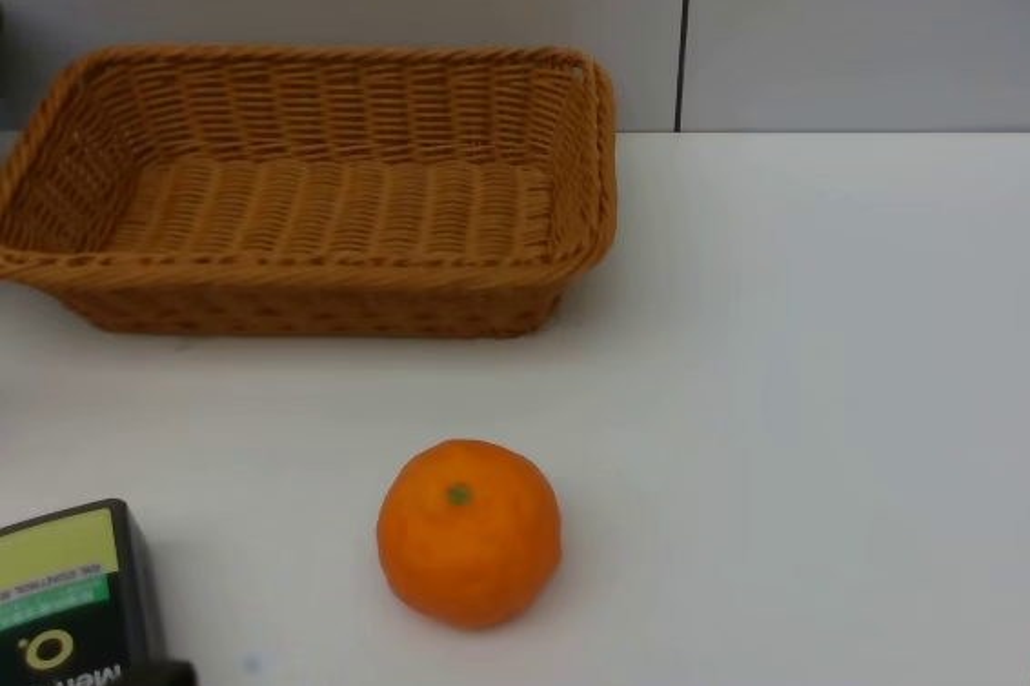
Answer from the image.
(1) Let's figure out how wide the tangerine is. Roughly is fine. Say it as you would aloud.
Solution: Seventy-one millimetres.
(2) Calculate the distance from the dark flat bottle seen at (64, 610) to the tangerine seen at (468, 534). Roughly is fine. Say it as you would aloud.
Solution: One hundred forty-nine millimetres.
